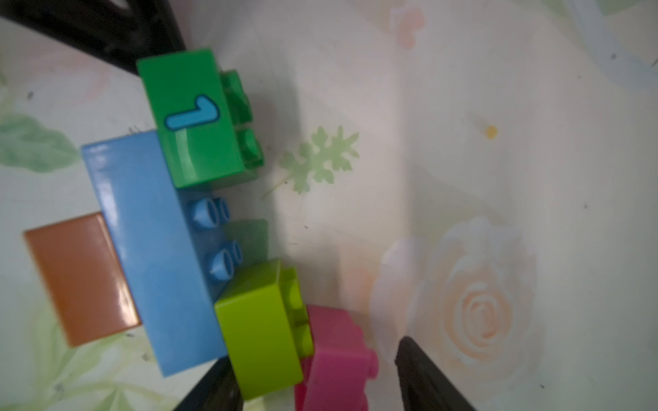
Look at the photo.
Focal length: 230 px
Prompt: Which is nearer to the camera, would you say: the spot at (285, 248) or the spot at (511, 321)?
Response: The spot at (285, 248)

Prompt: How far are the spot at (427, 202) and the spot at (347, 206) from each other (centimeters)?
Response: 4.0 centimetres

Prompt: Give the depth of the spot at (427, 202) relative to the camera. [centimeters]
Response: 11.1 centimetres

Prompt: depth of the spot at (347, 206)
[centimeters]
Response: 10.5 centimetres

